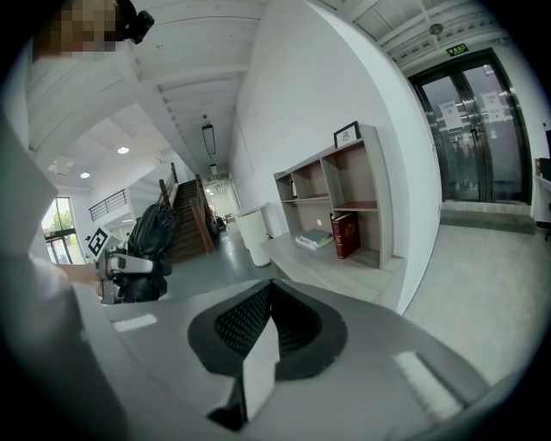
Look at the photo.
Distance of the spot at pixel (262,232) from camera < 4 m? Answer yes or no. Yes
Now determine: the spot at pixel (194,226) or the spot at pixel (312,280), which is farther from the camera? spot at pixel (194,226)
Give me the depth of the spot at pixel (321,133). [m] 0.69
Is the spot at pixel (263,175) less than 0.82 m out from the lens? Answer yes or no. No
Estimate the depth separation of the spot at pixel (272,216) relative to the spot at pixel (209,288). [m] 0.54
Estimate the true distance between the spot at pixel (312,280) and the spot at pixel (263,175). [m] 1.55
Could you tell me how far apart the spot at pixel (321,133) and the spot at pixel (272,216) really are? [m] 1.46
